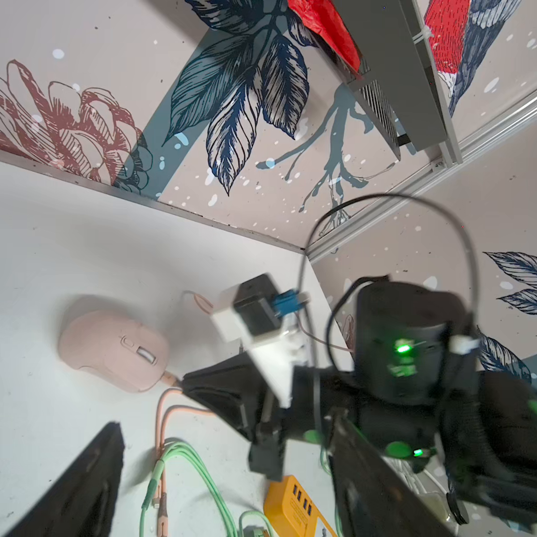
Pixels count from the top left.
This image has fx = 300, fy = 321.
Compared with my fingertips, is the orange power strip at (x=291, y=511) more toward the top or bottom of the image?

The orange power strip at (x=291, y=511) is nearer the bottom of the image than the fingertips.

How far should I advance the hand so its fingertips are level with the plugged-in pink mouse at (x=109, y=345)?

Something like 0.150 m.

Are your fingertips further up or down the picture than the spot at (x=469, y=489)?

The fingertips are further up in the picture.

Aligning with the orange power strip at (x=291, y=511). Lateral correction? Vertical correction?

0.080 m to the right and 0.331 m down.

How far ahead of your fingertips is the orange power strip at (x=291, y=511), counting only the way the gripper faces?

0.137 m in the pointing direction.

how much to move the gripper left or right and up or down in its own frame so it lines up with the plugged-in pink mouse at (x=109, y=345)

Move the gripper 0.105 m to the left and 0.098 m down.

